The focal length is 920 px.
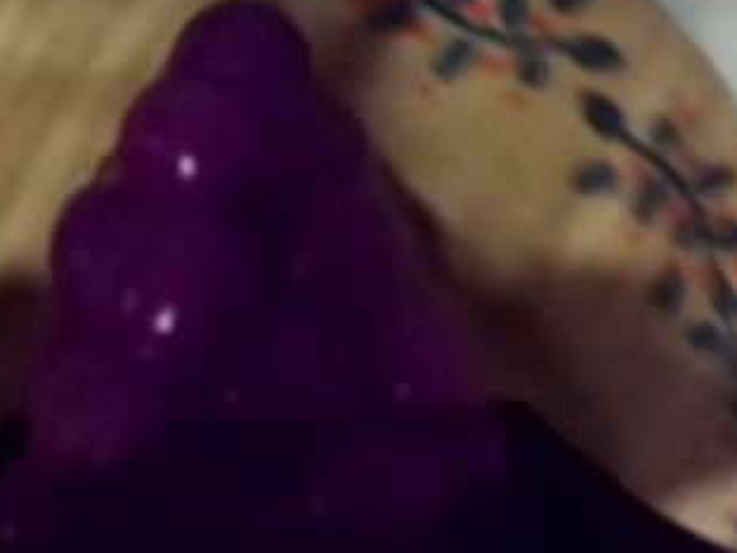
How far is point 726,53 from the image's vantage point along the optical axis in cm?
14.0

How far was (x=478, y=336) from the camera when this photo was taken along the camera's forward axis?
139mm

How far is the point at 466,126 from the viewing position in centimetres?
13.2

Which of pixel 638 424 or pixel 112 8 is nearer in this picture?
pixel 112 8

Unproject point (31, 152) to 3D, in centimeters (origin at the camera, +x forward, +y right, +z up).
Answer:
(12.5, -4.8, 1.8)

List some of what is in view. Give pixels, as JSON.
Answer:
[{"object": "grapes", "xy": [223, 263]}]

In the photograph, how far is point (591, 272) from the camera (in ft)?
0.46

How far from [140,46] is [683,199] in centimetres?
8.5

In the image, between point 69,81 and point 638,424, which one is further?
point 638,424

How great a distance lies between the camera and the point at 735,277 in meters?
0.14

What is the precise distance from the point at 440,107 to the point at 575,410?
0.172 feet

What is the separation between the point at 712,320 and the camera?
0.14 m

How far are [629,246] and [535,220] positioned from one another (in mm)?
16

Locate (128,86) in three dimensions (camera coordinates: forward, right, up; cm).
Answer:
(12.5, -3.4, 2.7)

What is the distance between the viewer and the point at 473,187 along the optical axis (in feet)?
0.44

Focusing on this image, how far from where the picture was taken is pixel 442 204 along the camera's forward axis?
134mm
